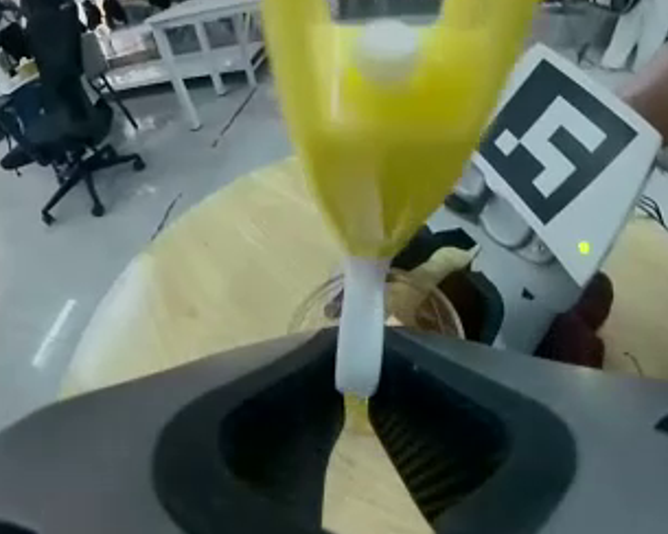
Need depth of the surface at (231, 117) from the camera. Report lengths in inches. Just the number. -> 77.1
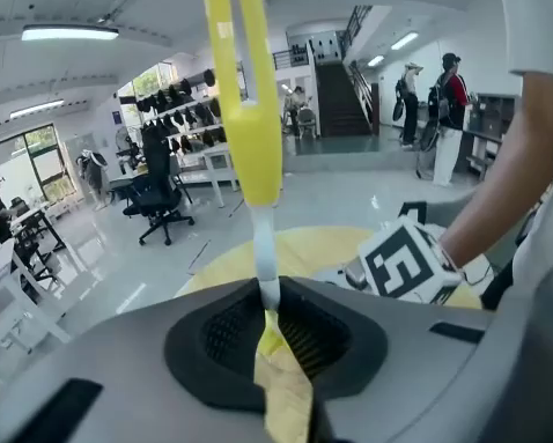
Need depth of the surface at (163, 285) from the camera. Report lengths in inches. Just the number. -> 48.0
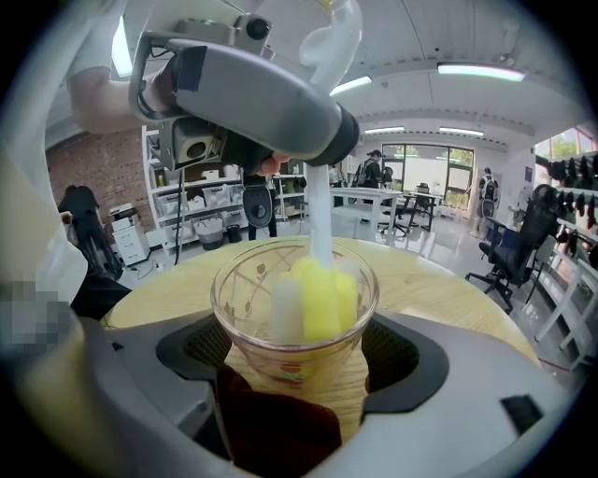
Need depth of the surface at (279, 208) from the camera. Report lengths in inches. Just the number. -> 113.8
